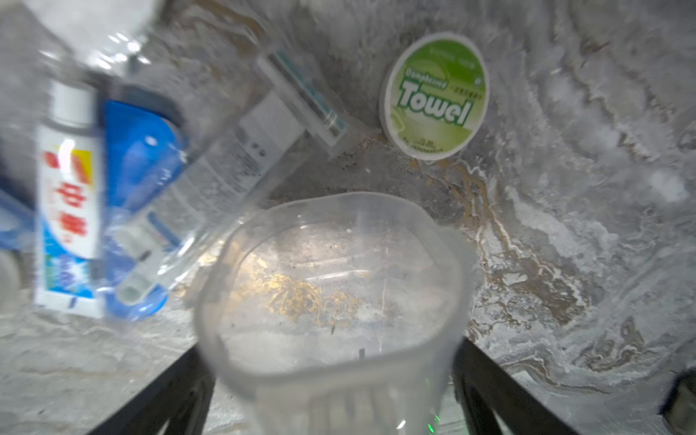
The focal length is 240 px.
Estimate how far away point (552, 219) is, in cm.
14.0
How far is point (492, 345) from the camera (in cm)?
16.7
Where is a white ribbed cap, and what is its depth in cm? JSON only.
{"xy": [73, 107], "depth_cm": 9.1}
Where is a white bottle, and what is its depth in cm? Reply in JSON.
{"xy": [69, 135], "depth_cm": 9.2}
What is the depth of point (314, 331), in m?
0.149
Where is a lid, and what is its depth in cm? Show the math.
Pixel: (433, 102)
Edges: (390, 71), (482, 119)
Apparent span = √((482 − 390)² + (119 − 71)²) = 104 px
Physical span ≈ 4.5 cm
Distance = focal length × physical span ÷ apparent span = 240 × 4.5 ÷ 104 = 10.4 cm
